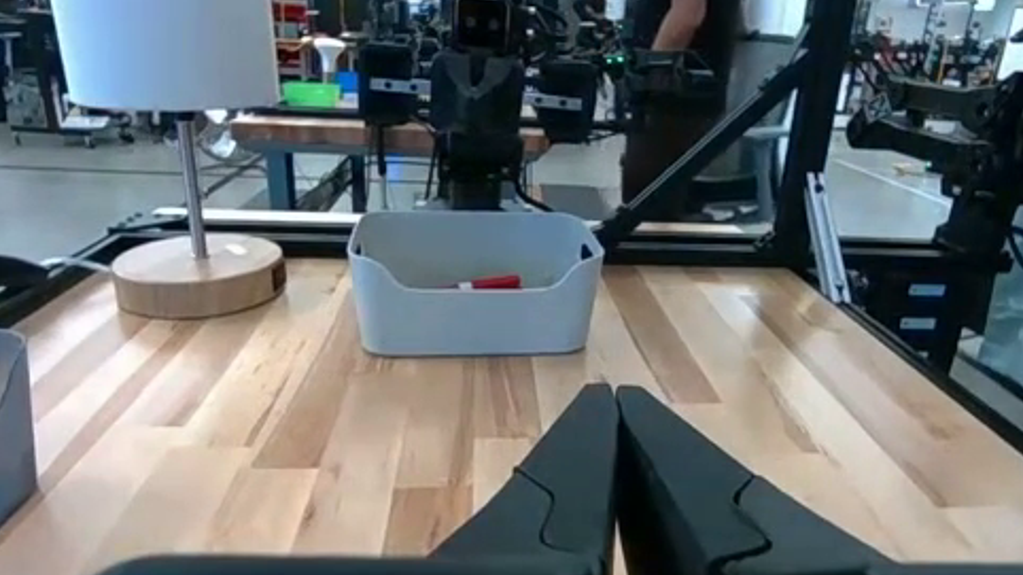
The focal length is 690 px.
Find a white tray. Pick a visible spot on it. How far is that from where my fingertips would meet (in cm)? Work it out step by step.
Where the fingertips would meet: pixel (625, 425), depth ~ 11.0 cm
White tray: pixel (417, 251), depth ~ 63.6 cm
Forward = object depth - fingertip depth = 63.6 - 11.0 = 52.6 cm
Right of the fingertips ~ -14.4 cm
Down from the fingertips ~ -6.9 cm
Distance = sqrt(forward**2 + right**2 + down**2) = sqrt(52.6**2 + (-14.4)**2 + (-6.9)**2) = 55.0 cm
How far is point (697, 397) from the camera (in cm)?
49.6
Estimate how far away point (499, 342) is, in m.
0.54
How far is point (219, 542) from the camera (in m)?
0.34
